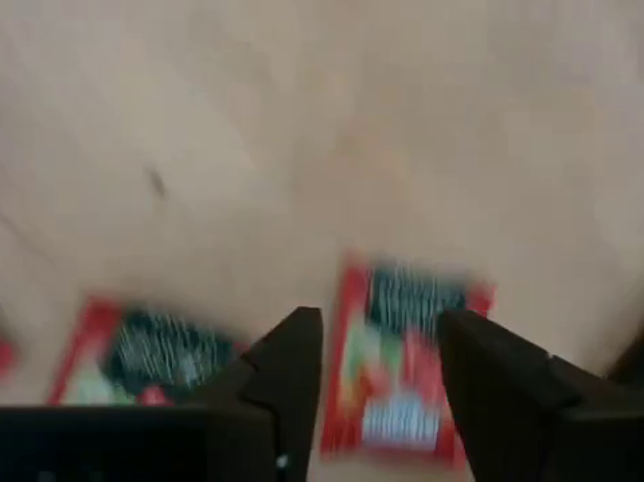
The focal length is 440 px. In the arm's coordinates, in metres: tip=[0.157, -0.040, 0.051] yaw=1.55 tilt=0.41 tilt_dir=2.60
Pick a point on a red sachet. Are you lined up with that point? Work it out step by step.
Red sachet: pixel (405, 341)
Where the gripper would land: (332, 289)
Gap right in the image ≈ 0.029 m
Gap up in the image ≈ -0.022 m
Image right, in the arm's axes = (cos(yaw), sin(yaw)) = (cos(1.55), sin(1.55)) = (0.021, 1.000)
Image up, in the arm's axes = (-sin(yaw), cos(yaw)) = (-1.000, 0.021)
Move = gap right * image right + gap up * image up = 0.029 * (0.021, 1.000) + (-0.022) * (-1.000, 0.021) = (0.023, 0.029) m
Goal = tip + move = (0.157, -0.040) + (0.023, 0.029) = (0.180, -0.011) m
Length of the move = sqrt(0.023^2 + 0.029^2) = 0.037 m
Lined up (within 0.02 m)? 0.037 >= 0.02, so no
